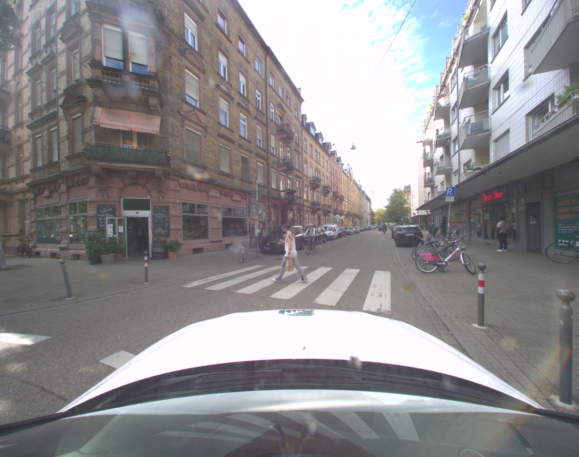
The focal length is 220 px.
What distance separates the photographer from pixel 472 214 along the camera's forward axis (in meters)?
16.4

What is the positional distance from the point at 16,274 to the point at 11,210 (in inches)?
490

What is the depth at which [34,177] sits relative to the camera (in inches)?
530

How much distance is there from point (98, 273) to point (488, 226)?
20955 millimetres

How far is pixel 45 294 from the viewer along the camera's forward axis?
5552mm

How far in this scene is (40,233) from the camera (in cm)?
1350

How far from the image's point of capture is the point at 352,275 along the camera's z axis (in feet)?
22.2

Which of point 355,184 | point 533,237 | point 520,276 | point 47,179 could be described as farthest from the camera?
point 355,184

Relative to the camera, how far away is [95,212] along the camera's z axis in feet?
33.9

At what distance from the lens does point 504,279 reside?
18.5 ft

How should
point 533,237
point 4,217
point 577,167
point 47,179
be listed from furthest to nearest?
point 4,217 > point 47,179 > point 533,237 > point 577,167

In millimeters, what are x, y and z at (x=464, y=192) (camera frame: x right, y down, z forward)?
(11506, -2324, 14574)

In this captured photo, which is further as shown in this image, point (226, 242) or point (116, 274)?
point (226, 242)

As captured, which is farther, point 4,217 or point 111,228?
point 4,217

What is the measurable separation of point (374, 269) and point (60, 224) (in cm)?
1659

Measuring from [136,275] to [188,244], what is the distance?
5.11 m

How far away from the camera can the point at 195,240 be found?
1286cm

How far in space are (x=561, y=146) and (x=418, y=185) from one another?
139 ft

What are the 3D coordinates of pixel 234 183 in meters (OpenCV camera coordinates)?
(-4.49, -3.27, 16.46)

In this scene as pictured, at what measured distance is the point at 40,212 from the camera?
13.6m

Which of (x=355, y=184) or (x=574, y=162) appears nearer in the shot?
(x=574, y=162)

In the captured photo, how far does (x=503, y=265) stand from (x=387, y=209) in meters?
61.9

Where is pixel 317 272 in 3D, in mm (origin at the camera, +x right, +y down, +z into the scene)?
(832, 1513, 7379)
